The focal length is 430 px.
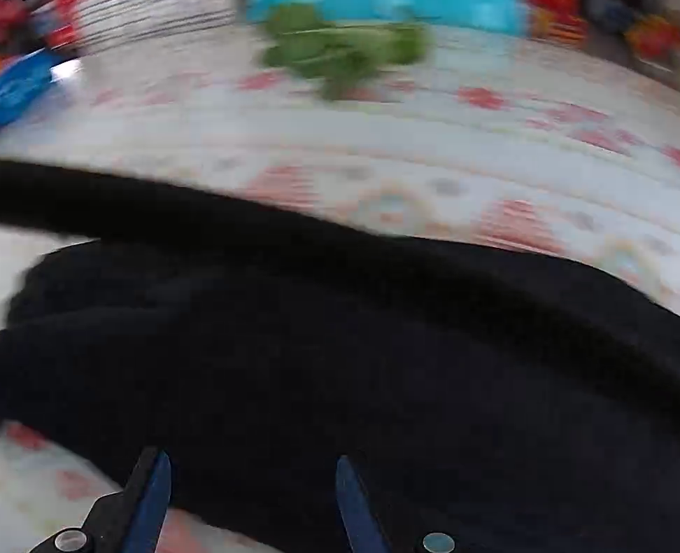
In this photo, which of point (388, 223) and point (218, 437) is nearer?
point (218, 437)

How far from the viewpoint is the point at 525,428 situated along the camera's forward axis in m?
0.198

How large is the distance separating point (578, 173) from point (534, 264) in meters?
0.148

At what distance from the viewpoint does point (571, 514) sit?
0.566ft

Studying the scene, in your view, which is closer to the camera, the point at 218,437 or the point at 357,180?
the point at 218,437

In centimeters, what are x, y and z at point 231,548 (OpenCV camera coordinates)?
(-5.0, 13.6, 17.9)

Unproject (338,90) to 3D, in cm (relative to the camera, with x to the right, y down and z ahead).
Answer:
(0.7, -20.1, 43.5)

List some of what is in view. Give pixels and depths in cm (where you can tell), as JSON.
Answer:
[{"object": "black cable", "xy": [188, 215]}, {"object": "pants", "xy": [363, 369], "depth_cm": 22.0}]

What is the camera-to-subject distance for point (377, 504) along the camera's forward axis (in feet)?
0.274

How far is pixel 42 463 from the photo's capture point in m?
0.206

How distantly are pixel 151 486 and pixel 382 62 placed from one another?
1.631 ft

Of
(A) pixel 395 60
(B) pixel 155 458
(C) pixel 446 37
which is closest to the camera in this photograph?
(B) pixel 155 458

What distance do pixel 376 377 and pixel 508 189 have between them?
20.5cm

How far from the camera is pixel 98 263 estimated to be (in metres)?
0.291

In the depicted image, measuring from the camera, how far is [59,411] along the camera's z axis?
0.205m

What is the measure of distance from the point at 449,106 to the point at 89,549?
17.69 inches

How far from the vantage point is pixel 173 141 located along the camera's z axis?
1.351 feet

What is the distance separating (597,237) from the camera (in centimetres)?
29.4
